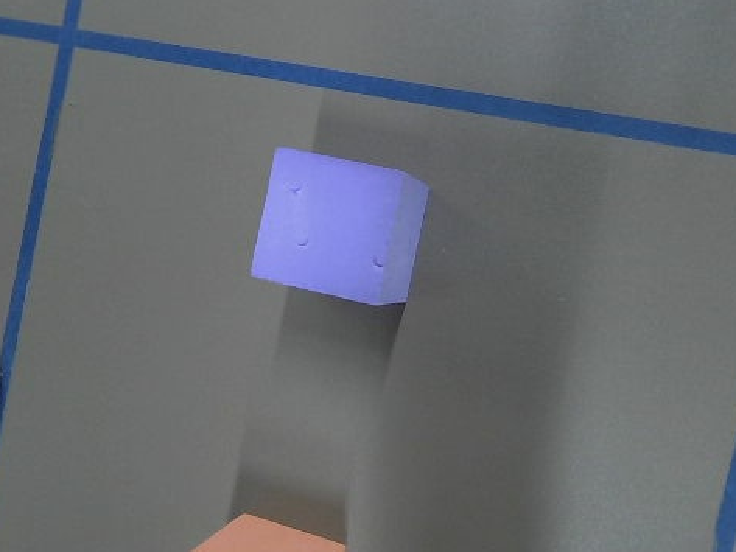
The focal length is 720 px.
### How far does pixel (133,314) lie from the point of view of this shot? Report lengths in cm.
42

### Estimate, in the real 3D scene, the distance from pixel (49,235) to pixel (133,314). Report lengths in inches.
3

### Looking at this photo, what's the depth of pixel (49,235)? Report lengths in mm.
432

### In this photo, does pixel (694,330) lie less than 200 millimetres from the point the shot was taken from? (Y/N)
N

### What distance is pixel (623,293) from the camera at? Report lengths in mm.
344

